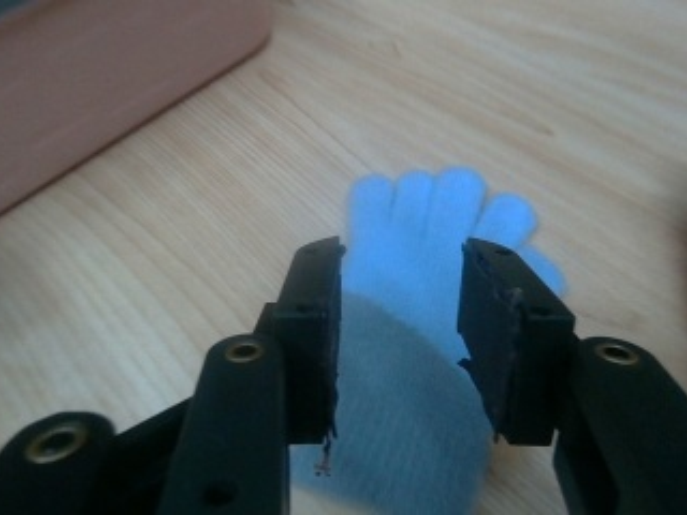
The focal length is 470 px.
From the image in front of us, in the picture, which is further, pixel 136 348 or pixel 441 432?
pixel 136 348

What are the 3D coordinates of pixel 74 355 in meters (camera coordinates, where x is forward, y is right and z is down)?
(0.177, -0.101, 0.037)

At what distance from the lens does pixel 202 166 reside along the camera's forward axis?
221mm

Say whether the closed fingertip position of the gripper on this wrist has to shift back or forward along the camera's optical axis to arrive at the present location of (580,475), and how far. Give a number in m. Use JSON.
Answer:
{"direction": "back", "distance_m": 0.050}

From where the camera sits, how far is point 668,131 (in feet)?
0.665

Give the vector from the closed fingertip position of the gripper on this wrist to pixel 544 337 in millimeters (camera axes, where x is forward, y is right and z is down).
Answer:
(-39, 20, 6)

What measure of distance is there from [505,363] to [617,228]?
0.435 feet

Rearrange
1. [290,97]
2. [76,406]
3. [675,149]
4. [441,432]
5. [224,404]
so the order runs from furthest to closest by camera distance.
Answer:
[290,97], [675,149], [76,406], [441,432], [224,404]

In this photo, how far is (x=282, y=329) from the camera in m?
0.076

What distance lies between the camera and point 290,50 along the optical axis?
0.260m

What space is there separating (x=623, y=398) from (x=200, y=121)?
226 millimetres

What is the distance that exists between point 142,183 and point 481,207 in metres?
0.154

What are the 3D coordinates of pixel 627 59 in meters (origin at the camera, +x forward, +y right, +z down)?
(0.230, 0.144, -0.100)

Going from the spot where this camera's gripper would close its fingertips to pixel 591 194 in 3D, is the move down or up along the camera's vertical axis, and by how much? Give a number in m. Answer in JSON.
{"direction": "up", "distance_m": 0.033}

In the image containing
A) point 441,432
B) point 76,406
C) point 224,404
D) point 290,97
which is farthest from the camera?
point 290,97

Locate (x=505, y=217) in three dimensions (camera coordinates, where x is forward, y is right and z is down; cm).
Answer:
(18.0, 6.3, -1.5)

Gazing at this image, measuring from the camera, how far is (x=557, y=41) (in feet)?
0.794

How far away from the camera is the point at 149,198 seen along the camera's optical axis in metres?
0.214

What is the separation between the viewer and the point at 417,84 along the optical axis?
0.235 metres

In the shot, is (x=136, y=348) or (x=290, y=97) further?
(x=290, y=97)

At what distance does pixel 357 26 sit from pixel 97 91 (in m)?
0.143

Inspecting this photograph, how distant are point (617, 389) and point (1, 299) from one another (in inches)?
8.71

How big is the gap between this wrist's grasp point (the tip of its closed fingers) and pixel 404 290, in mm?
54

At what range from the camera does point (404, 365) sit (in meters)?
0.149

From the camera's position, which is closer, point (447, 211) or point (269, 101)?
point (447, 211)

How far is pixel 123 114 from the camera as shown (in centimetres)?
22.7

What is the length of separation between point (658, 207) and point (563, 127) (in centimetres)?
5.4
